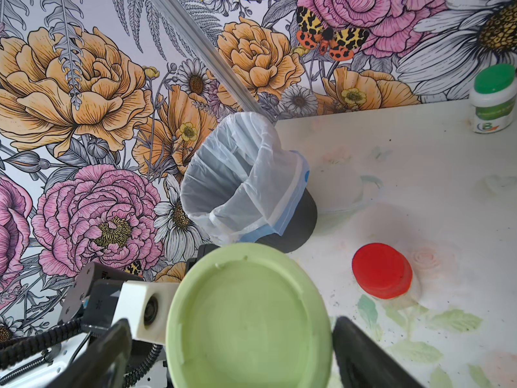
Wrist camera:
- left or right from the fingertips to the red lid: right
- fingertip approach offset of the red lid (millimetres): 171
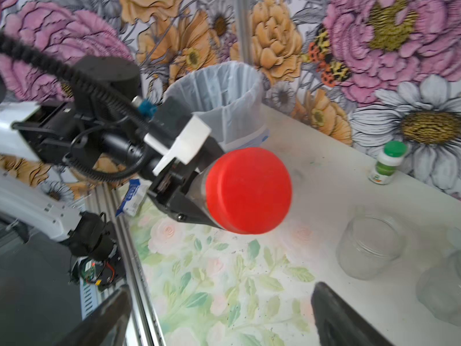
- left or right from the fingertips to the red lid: right
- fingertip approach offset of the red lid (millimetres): 60
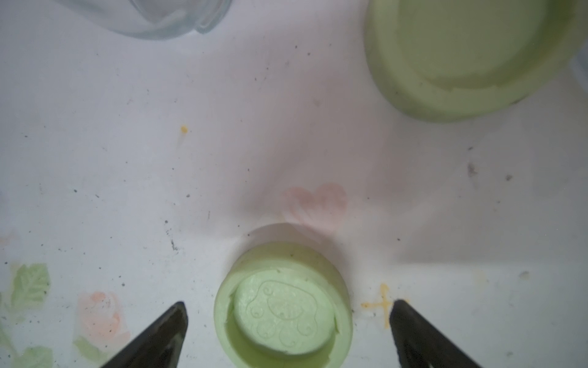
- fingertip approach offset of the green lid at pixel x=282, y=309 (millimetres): 19
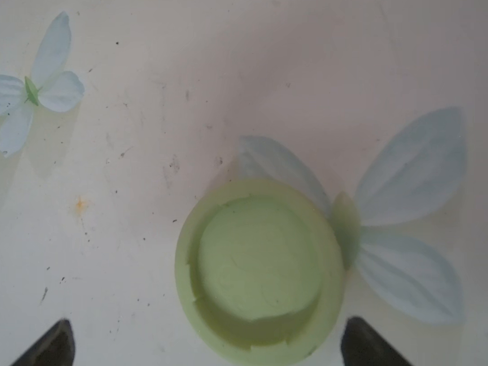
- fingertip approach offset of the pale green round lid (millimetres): 49
